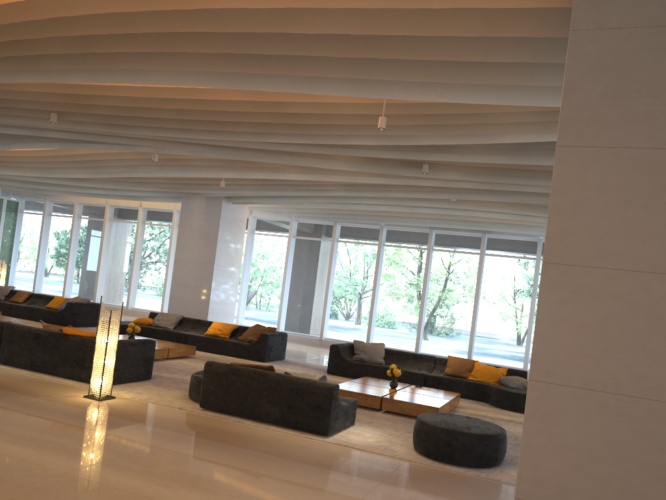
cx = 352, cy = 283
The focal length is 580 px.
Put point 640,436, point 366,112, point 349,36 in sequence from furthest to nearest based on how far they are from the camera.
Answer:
1. point 366,112
2. point 349,36
3. point 640,436

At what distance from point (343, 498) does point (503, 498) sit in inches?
57.4

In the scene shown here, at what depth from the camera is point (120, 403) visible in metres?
6.62

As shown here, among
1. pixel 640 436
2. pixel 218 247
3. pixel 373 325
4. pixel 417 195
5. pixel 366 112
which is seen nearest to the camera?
pixel 640 436

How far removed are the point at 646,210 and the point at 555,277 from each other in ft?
1.80

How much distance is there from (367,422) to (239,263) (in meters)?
9.40

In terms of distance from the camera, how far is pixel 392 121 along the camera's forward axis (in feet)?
22.9

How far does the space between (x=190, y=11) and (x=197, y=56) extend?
544mm

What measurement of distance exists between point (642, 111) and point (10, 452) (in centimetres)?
503

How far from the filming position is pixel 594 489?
2.91 m

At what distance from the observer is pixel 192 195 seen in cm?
1446

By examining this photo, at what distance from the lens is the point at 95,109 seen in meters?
8.19

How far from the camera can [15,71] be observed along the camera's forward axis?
6.61 meters

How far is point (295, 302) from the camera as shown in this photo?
16.7m

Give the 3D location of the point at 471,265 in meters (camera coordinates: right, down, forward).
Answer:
(3.09, -0.45, 15.01)

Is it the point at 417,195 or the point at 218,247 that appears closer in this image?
the point at 417,195

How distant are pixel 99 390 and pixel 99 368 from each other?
25 cm

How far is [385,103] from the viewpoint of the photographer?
6.64 meters

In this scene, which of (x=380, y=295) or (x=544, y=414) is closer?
(x=544, y=414)

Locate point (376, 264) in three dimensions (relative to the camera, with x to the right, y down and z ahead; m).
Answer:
(0.63, -0.51, 15.69)

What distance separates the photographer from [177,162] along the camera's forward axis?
11313mm

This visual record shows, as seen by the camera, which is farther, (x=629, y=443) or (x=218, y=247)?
(x=218, y=247)

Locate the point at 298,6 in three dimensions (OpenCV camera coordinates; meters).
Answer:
(-0.44, -2.25, 4.68)
